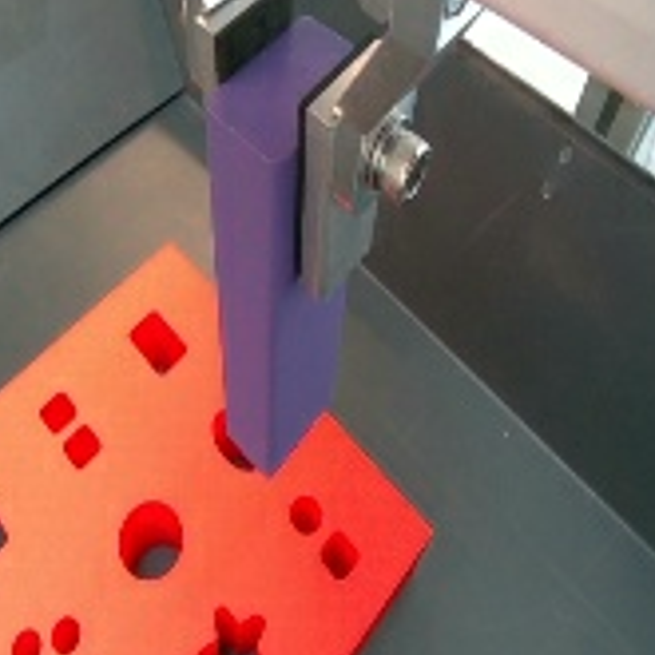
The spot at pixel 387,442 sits 43.3cm from the camera.
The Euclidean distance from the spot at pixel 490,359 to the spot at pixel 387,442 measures 8.9cm.
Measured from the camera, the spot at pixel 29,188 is 48.7cm away.
